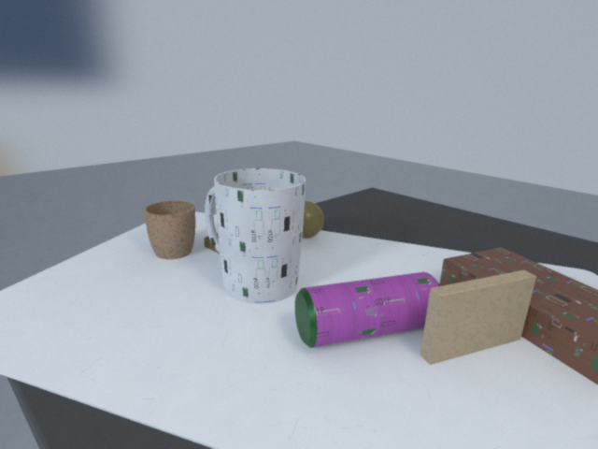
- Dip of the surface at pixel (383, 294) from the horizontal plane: 33 deg
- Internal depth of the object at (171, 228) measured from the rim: 5.9 centimetres
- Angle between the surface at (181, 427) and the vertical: 90 deg
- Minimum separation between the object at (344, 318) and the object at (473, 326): 1.7 centimetres
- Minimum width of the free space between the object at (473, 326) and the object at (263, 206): 14.9 centimetres
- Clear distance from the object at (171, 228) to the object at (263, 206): 3.9 centimetres
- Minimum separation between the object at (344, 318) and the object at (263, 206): 4.8 centimetres
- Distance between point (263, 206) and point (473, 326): 21.7 centimetres
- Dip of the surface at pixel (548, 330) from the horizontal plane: 90 deg
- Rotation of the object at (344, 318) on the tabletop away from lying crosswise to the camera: 18 deg
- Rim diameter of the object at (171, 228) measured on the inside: 5.8 centimetres
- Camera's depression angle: 20 deg
